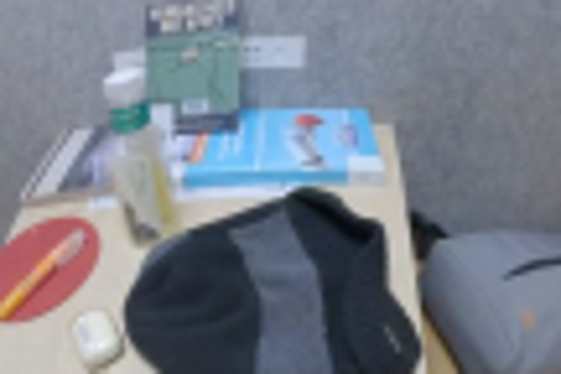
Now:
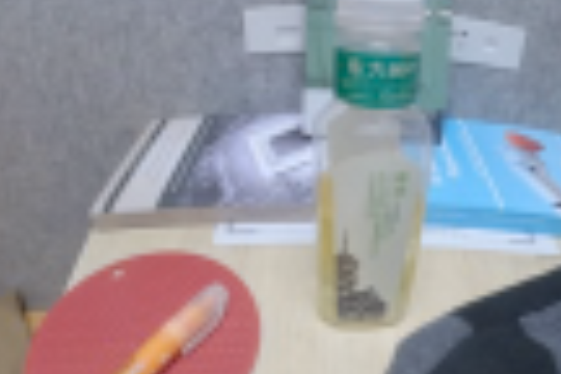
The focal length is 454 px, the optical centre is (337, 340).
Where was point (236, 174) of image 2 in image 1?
[103, 166]
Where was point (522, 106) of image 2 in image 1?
[312, 93]
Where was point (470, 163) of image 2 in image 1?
[252, 141]
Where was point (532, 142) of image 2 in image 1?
[315, 119]
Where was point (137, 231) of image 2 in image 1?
[46, 206]
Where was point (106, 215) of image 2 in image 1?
[29, 198]
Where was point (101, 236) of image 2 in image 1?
[26, 211]
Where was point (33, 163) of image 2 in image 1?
out of view
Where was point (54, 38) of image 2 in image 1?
out of view
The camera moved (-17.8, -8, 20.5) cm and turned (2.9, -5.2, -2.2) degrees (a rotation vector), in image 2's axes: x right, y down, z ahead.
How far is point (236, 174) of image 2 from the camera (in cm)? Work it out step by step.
Match in image 1: (103, 166)
Lens distortion: too large to triangulate
Depth ≈ 37.8 cm
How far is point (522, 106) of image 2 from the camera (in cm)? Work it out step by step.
Match in image 1: (312, 93)
Lens distortion: too large to triangulate
Depth ≈ 44.1 cm
